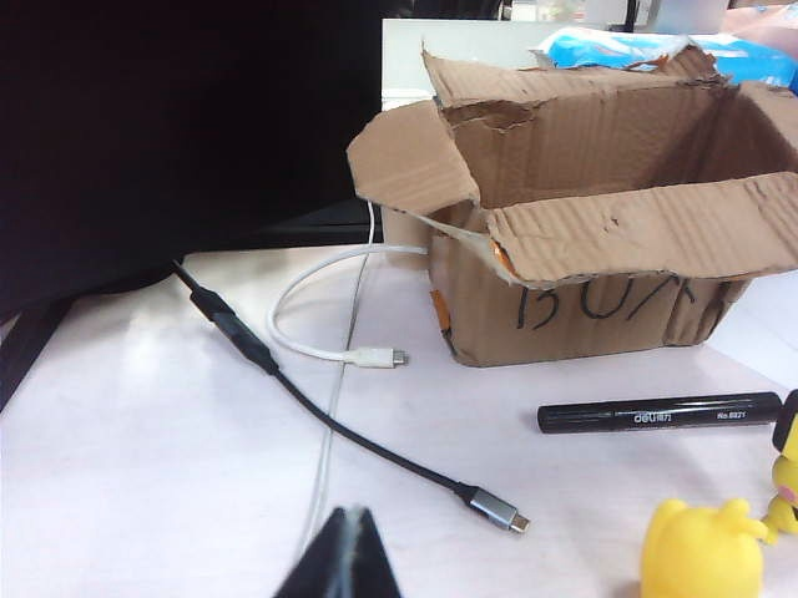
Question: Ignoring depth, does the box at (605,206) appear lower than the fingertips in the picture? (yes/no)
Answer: no

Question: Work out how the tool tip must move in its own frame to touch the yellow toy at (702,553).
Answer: right 11.5 centimetres / down 10.2 centimetres / forward 7.3 centimetres

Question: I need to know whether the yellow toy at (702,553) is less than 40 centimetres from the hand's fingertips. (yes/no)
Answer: yes

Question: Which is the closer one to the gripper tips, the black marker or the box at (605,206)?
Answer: box

